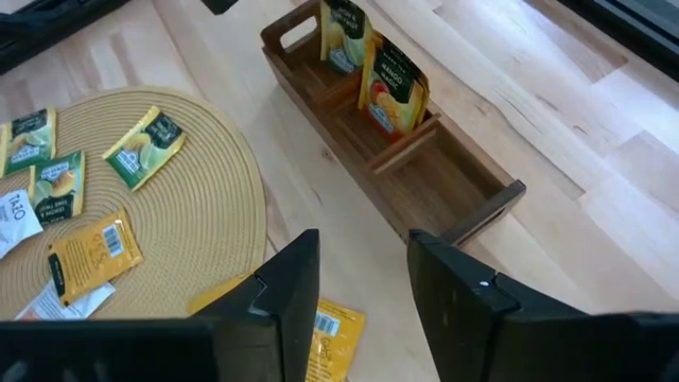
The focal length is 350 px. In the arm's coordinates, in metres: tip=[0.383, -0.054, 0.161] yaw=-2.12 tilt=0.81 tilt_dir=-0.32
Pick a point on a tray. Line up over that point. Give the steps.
Tray: at (439, 189)
Going straight down, the gripper lands at: (404, 306)
Offset right in the image ≈ 0.035 m
Offset up in the image ≈ 0.089 m
Image right, in the arm's axes = (cos(yaw), sin(yaw)) = (cos(-2.12), sin(-2.12)) = (-0.522, -0.853)
Image up, in the arm's axes = (-sin(yaw), cos(yaw)) = (0.853, -0.522)
Move = offset right × image right + offset up × image up = 0.035 × (-0.522, -0.853) + 0.089 × (0.853, -0.522) = (0.058, -0.076) m
New position = tip + move = (0.383, -0.054) + (0.058, -0.076) = (0.441, -0.130) m
Distance to move = √(0.058² + (-0.076)²) = 0.096 m
Already lined up (within 0.02 m)? 0.096 ≥ 0.02, so no
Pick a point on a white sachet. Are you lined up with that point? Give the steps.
White sachet: at (19, 224)
Going straight down, the gripper lands at: (404, 306)
Offset right in the image ≈ -0.367 m
Offset up in the image ≈ 0.080 m
Image right, in the arm's axes = (cos(yaw), sin(yaw)) = (cos(-2.12), sin(-2.12)) = (-0.522, -0.853)
Image up, in the arm's axes = (-sin(yaw), cos(yaw)) = (0.853, -0.522)
Move = offset right × image right + offset up × image up = -0.367 × (-0.522, -0.853) + 0.080 × (0.853, -0.522) = (0.260, 0.271) m
New position = tip + move = (0.383, -0.054) + (0.260, 0.271) = (0.643, 0.217) m
Distance to move = √(0.260² + 0.271²) = 0.376 m
Lined up (within 0.02 m)? 0.376 ≥ 0.02, so no
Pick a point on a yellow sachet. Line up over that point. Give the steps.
Yellow sachet: at (92, 255)
Going straight down, the gripper lands at: (404, 306)
Offset right in the image ≈ -0.273 m
Offset up in the image ≈ 0.045 m
Image right, in the arm's axes = (cos(yaw), sin(yaw)) = (cos(-2.12), sin(-2.12)) = (-0.522, -0.853)
Image up, in the arm's axes = (-sin(yaw), cos(yaw)) = (0.853, -0.522)
Move = offset right × image right + offset up × image up = -0.273 × (-0.522, -0.853) + 0.045 × (0.853, -0.522) = (0.181, 0.209) m
New position = tip + move = (0.383, -0.054) + (0.181, 0.209) = (0.564, 0.155) m
Distance to move = √(0.181² + 0.209²) = 0.276 m
Already lined up (within 0.02 m)? 0.276 ≥ 0.02, so no
